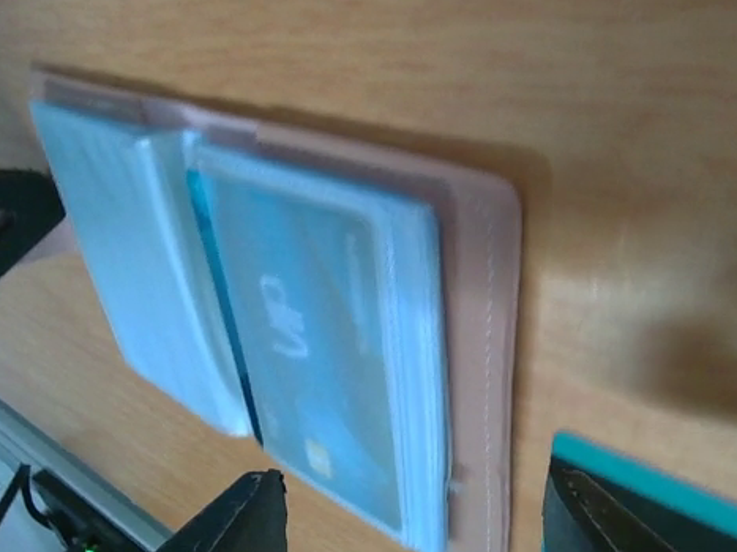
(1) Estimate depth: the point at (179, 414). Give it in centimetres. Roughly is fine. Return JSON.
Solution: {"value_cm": 24}
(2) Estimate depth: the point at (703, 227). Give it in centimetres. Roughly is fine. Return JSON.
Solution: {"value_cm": 8}
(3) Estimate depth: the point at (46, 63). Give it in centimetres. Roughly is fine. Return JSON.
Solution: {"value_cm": 18}
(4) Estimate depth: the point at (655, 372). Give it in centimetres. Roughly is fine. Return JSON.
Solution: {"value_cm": 10}
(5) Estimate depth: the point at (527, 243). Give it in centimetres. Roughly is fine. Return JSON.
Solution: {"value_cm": 10}
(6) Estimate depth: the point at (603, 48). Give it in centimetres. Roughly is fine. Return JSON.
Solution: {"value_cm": 8}
